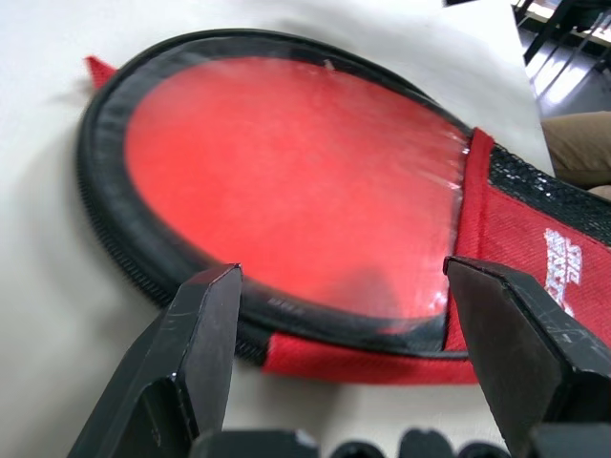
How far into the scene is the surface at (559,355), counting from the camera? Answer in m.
About 0.062 metres from the camera.
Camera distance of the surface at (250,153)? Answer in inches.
The camera is 6.2 inches from the surface at (250,153).
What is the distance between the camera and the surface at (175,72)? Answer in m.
Roughly 0.171 metres.
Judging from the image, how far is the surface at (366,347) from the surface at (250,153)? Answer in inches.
~3.6 inches
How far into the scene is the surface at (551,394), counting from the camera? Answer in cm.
It's about 6.3 centimetres away.
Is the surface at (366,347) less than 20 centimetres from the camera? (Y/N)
Y
